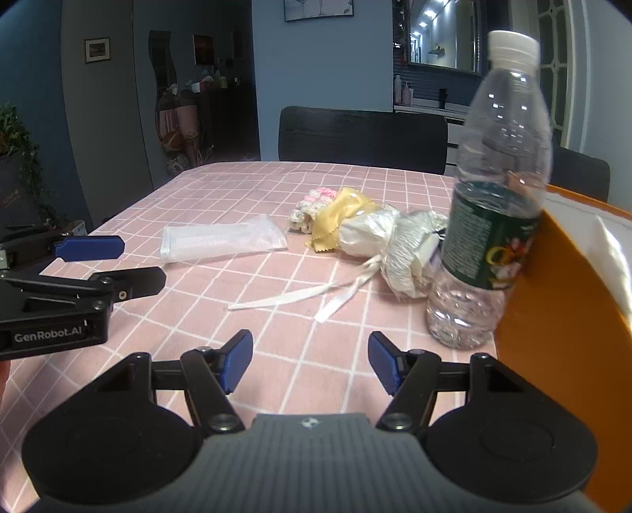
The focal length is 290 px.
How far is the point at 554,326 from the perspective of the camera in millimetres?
122

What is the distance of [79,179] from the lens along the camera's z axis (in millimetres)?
1649

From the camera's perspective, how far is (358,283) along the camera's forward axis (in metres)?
0.277

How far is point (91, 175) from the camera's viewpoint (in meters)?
1.751

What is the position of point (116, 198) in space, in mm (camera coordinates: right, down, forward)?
(-1666, -575, 2067)

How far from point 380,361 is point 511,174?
0.124m

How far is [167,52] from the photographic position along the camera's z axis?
208.8 cm

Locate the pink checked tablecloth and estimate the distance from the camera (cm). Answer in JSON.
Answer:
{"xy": [237, 190], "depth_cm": 52.3}

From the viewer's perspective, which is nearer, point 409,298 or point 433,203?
point 409,298

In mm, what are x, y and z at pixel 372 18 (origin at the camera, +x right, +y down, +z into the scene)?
(364, -1523, 1319)

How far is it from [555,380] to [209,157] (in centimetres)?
315.4

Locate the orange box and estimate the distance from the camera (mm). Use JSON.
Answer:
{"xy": [553, 316], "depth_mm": 124}

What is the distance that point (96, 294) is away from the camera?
0.122m

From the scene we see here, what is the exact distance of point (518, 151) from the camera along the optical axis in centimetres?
12.6

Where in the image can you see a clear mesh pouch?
(223, 243)

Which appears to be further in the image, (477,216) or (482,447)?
(477,216)

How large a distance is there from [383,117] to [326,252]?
472 mm

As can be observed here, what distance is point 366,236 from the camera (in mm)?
283

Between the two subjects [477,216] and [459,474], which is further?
[477,216]

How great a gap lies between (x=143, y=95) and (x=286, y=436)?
297.2 cm

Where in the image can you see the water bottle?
[494,205]
